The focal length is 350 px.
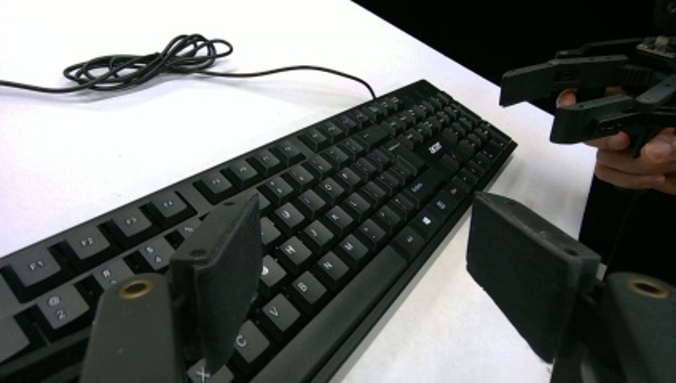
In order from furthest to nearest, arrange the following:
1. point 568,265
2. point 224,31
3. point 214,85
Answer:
1. point 224,31
2. point 214,85
3. point 568,265

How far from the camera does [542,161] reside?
385mm

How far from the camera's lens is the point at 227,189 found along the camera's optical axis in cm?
19.4

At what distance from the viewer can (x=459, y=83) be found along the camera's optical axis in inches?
18.44

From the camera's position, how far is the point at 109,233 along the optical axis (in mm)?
160

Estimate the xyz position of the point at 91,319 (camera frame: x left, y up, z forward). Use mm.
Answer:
(97, -50, 135)

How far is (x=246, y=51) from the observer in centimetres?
35.5

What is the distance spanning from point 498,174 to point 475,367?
0.669ft

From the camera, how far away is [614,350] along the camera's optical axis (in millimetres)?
58

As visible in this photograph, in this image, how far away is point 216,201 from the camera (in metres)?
0.190

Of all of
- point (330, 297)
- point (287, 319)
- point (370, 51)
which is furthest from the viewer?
point (370, 51)

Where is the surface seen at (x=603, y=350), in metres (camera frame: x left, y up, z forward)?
(-0.047, -0.028, 0.061)

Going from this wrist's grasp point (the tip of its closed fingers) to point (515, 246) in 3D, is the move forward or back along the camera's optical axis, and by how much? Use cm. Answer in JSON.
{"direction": "back", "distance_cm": 3.3}

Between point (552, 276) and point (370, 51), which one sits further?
point (370, 51)

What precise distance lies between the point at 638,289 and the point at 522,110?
475mm

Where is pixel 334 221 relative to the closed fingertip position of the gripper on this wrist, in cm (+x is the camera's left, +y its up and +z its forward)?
(1.2, -1.0, 9.1)

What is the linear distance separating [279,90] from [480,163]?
0.195 meters

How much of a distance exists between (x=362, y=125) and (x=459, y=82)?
0.254m

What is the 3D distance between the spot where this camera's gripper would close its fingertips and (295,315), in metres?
0.073

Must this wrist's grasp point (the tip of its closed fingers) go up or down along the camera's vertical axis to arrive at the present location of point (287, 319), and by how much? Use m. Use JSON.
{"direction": "down", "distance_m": 0.050}

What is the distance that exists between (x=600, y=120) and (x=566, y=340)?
0.181 metres

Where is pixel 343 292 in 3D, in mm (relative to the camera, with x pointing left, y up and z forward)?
(-3, -51, 175)

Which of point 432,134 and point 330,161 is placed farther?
point 432,134

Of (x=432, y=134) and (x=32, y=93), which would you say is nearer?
(x=32, y=93)

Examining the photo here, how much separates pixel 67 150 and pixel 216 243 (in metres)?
0.197

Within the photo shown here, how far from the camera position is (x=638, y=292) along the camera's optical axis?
0.061 metres

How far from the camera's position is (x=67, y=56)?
26.8 cm
